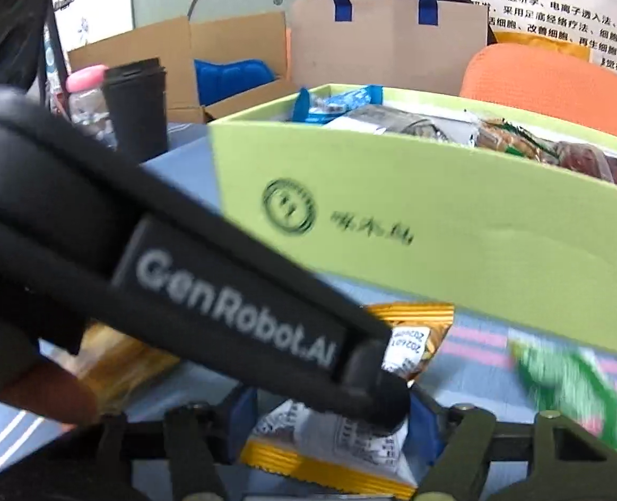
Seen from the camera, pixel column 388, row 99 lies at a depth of 12.9 inches.
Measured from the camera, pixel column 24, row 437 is 6.2 inches away.
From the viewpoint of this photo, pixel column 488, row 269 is 7.7 inches away.
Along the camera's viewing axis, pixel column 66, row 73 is 24.7 inches out.
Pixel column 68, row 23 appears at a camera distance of 60.8 inches.
